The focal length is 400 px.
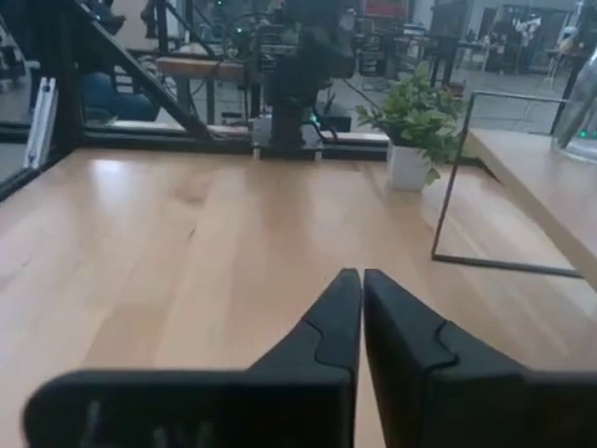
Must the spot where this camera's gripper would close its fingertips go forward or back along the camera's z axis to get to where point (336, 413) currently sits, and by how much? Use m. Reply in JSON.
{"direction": "back", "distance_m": 0.072}

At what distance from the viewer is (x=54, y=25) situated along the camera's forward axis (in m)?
0.60

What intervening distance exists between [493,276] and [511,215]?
0.17m

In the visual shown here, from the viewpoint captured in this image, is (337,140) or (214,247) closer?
(214,247)

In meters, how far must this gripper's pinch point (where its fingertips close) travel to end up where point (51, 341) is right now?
0.29

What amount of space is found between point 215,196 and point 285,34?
0.23 metres

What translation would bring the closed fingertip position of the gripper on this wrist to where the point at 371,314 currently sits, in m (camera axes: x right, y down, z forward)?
(-0.002, 0.002, -0.021)

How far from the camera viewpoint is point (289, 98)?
68.0 centimetres

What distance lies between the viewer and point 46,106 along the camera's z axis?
617 millimetres

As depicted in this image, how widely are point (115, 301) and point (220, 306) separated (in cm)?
8.7

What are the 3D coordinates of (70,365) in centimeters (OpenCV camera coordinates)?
(-15.5, 9.6, 28.4)

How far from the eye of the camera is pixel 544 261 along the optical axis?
44.1 centimetres

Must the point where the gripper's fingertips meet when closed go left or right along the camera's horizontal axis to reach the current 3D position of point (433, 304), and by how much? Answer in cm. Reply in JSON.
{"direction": "right", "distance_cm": 10.8}

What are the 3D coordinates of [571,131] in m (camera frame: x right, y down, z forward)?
(0.214, -0.073, 0.300)

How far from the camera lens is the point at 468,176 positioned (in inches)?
26.30

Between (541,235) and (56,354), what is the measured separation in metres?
0.53

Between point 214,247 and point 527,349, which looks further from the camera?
point 214,247

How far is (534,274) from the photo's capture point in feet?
1.37

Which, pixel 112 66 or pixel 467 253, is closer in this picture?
pixel 467 253

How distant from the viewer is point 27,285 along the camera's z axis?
35.9 centimetres

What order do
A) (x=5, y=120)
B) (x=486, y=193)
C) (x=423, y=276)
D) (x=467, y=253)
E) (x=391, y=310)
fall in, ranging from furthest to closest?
(x=5, y=120), (x=486, y=193), (x=467, y=253), (x=423, y=276), (x=391, y=310)

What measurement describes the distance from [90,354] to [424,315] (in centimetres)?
28.8

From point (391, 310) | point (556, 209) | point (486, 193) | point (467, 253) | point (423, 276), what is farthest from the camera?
point (486, 193)

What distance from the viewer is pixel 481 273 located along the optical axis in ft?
1.36

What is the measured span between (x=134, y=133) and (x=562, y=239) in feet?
2.22

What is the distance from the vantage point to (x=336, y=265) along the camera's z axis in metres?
0.42

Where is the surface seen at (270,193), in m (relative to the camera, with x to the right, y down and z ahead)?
(-0.038, -0.042, 0.564)
